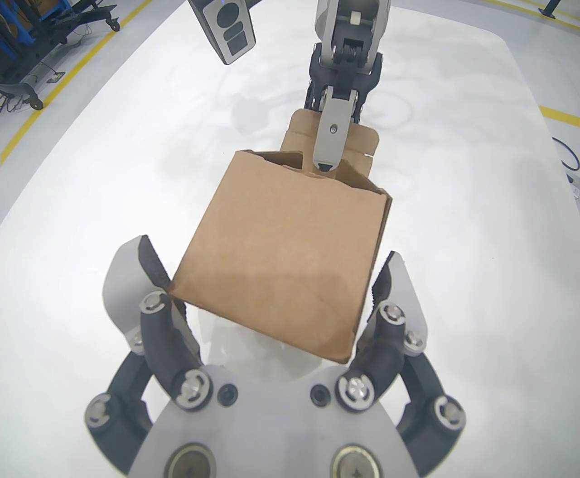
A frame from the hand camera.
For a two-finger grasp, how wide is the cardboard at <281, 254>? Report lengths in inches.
3.3 in.
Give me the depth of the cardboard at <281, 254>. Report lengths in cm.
9.8 cm.
